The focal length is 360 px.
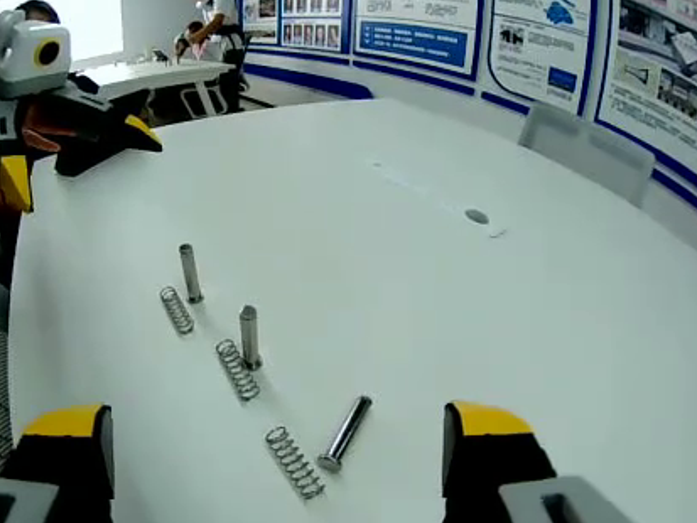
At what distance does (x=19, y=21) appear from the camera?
0.15m

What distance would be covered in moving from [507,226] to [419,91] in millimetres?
2239

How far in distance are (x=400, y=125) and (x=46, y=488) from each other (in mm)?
969

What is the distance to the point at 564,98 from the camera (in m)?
1.62

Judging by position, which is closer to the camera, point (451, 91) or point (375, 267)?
point (375, 267)

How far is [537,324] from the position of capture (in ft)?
1.09

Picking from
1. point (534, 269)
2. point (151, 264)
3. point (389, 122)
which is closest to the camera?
point (151, 264)

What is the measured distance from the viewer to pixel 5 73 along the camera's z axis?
148 mm

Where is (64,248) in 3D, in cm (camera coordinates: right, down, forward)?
(-33.9, -1.1, 33.1)

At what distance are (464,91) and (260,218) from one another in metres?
2.18

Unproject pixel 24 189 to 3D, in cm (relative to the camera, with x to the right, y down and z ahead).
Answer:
(-20.4, -4.4, 15.3)

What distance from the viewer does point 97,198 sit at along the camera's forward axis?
44.0 centimetres

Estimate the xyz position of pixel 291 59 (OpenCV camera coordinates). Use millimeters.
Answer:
(-528, -2120, 3285)

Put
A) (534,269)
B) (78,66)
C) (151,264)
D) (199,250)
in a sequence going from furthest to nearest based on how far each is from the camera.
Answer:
(78,66)
(534,269)
(199,250)
(151,264)

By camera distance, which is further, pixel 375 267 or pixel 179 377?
pixel 375 267

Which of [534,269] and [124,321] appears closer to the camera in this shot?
[124,321]

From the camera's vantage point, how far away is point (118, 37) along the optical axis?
298.7 cm

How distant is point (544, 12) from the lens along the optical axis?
144.2 centimetres

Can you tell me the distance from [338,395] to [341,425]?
26mm

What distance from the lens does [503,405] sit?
0.25 m

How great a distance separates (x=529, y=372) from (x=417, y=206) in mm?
295

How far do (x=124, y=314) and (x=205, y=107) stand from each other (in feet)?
7.05

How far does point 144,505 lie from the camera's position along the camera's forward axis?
0.15 m
